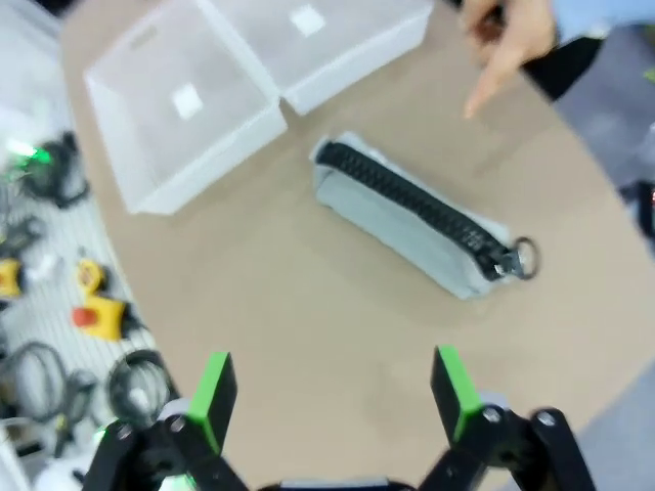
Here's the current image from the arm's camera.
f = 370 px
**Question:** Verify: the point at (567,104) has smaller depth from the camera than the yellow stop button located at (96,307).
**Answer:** No

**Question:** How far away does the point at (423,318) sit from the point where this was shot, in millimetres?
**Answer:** 388mm

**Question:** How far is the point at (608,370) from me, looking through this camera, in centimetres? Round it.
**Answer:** 34cm

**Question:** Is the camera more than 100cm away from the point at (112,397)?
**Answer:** No

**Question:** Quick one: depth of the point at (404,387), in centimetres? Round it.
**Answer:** 38cm

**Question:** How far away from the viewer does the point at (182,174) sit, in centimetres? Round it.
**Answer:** 38cm

